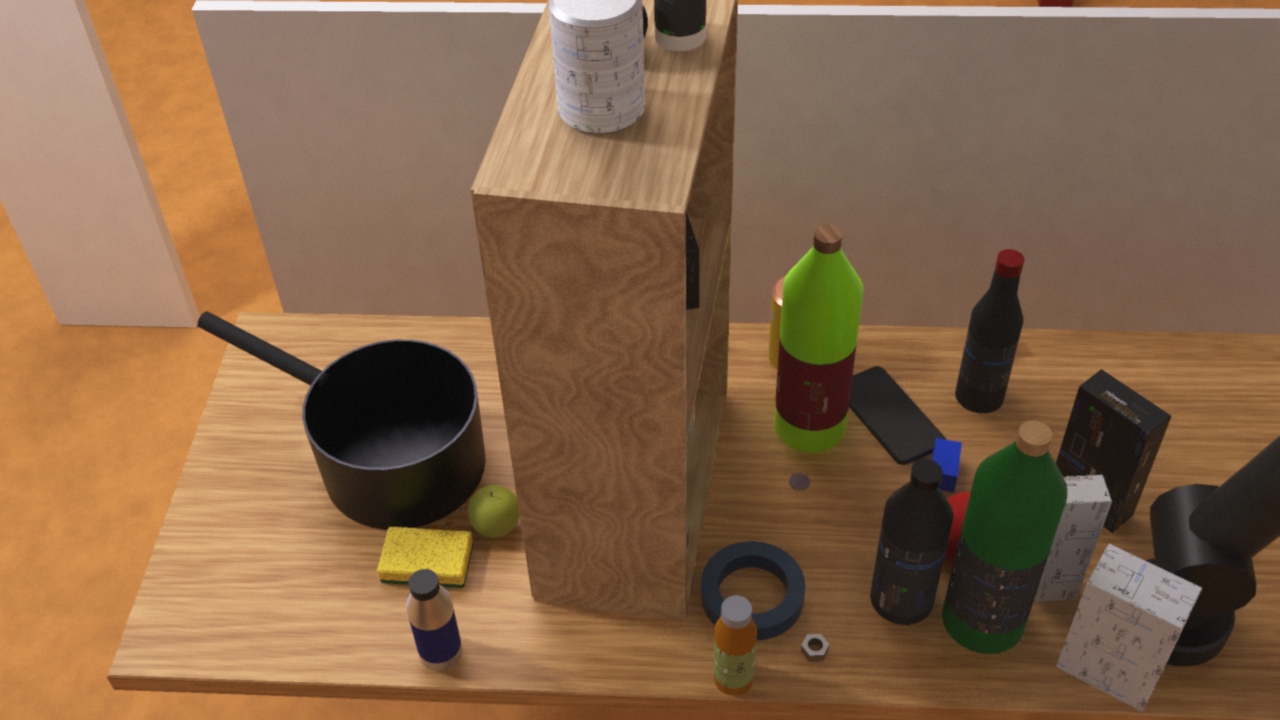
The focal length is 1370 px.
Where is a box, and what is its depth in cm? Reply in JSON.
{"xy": [1113, 441], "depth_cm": 148.3}
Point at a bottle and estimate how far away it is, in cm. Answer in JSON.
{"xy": [817, 345], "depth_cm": 152.0}
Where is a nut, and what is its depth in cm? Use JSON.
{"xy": [814, 641], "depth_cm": 146.7}
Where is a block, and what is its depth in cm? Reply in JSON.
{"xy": [948, 462], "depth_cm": 159.9}
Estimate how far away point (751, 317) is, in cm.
202.0
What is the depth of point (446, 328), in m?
1.82
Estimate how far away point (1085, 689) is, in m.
1.43
